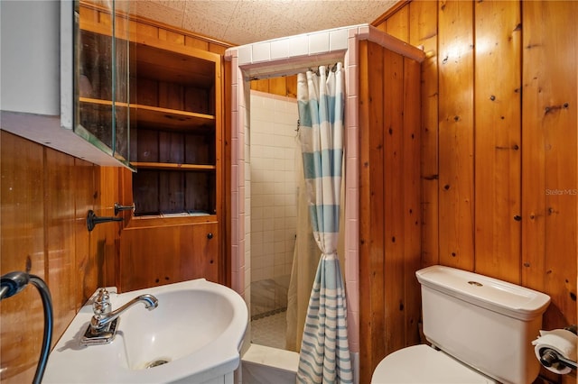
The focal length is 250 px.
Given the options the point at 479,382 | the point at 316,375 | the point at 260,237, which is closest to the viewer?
the point at 479,382

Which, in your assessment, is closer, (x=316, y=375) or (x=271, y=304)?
(x=316, y=375)

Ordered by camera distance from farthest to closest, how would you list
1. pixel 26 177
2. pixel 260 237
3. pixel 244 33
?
pixel 260 237
pixel 244 33
pixel 26 177

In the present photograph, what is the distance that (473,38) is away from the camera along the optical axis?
4.10 ft

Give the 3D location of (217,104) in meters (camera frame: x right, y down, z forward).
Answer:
(-0.42, -0.51, 1.46)

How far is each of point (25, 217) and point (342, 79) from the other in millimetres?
1281

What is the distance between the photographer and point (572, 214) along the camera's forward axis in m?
0.96

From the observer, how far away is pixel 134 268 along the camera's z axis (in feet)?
4.29

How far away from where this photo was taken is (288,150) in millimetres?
2279

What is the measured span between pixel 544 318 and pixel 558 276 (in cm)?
19

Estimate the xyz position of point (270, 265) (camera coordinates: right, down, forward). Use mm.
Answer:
(-160, 637, 2184)

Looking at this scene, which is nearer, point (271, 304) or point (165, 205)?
point (165, 205)

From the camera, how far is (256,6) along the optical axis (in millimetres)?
1518

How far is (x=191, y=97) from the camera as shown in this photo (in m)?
1.69

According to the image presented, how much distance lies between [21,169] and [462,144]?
165cm

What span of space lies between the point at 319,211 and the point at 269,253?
3.24 feet

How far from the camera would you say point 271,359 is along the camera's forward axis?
1434 mm

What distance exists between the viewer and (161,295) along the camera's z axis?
1043mm

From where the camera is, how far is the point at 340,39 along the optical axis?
128 centimetres

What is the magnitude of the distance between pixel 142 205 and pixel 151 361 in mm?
933

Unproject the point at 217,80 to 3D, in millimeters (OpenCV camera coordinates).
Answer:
(-417, -648, 1466)

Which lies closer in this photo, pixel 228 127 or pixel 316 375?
pixel 316 375

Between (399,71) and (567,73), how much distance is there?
2.15 ft
